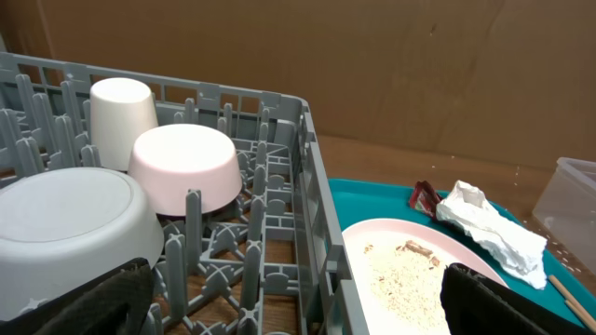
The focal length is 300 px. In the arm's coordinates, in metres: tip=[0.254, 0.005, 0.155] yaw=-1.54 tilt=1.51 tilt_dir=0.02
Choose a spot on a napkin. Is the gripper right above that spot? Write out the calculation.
Napkin: at (512, 243)
Spot straight below the gripper: below the image
Offset right in the image ~ 0.289 m
Offset up in the image ~ 0.204 m
Image right, in the arm's axes = (cos(yaw), sin(yaw)) = (cos(-1.54), sin(-1.54)) = (0.031, -1.000)
Image up, in the arm's axes = (-sin(yaw), cos(yaw)) = (1.000, 0.031)
Move = offset right * image right + offset up * image up = 0.289 * (0.031, -1.000) + 0.204 * (1.000, 0.031) = (0.213, -0.283) m
New position = tip + move = (0.254, 0.005) + (0.213, -0.283) = (0.467, -0.278) m
Length of the move = sqrt(0.213**2 + (-0.283)**2) = 0.354 m
Lined up (within 0.02 m)? 0.354 >= 0.02, so no
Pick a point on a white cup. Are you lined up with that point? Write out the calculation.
White cup: at (123, 107)
Spot straight below the gripper: below the image
Offset right in the image ~ -0.174 m
Offset up in the image ~ 0.234 m
Image right, in the arm's axes = (cos(yaw), sin(yaw)) = (cos(-1.54), sin(-1.54)) = (0.031, -1.000)
Image up, in the arm's axes = (-sin(yaw), cos(yaw)) = (1.000, 0.031)
Move = offset right * image right + offset up * image up = -0.174 * (0.031, -1.000) + 0.234 * (1.000, 0.031) = (0.229, 0.181) m
New position = tip + move = (0.254, 0.005) + (0.229, 0.181) = (0.483, 0.186) m
Length of the move = sqrt(0.229**2 + 0.181**2) = 0.292 m
Lined up (within 0.02 m)? 0.292 >= 0.02, so no
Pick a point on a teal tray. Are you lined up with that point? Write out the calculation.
Teal tray: at (367, 200)
Spot straight below the gripper: below the image
Offset right in the image ~ 0.132 m
Offset up in the image ~ 0.294 m
Image right, in the arm's axes = (cos(yaw), sin(yaw)) = (cos(-1.54), sin(-1.54)) = (0.031, -1.000)
Image up, in the arm's axes = (-sin(yaw), cos(yaw)) = (1.000, 0.031)
Move = offset right * image right + offset up * image up = 0.132 * (0.031, -1.000) + 0.294 * (1.000, 0.031) = (0.298, -0.123) m
New position = tip + move = (0.254, 0.005) + (0.298, -0.123) = (0.552, -0.118) m
Length of the move = sqrt(0.298**2 + (-0.123)**2) = 0.322 m
Lined up (within 0.02 m)? 0.322 >= 0.02, so no
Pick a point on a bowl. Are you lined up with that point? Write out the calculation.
Bowl: at (182, 156)
Spot straight below the gripper: below the image
Offset right in the image ~ -0.096 m
Offset up in the image ~ 0.184 m
Image right, in the arm's axes = (cos(yaw), sin(yaw)) = (cos(-1.54), sin(-1.54)) = (0.031, -1.000)
Image up, in the arm's axes = (-sin(yaw), cos(yaw)) = (1.000, 0.031)
Move = offset right * image right + offset up * image up = -0.096 * (0.031, -1.000) + 0.184 * (1.000, 0.031) = (0.181, 0.102) m
New position = tip + move = (0.254, 0.005) + (0.181, 0.102) = (0.435, 0.107) m
Length of the move = sqrt(0.181**2 + 0.102**2) = 0.208 m
Lined up (within 0.02 m)? 0.208 >= 0.02, so no
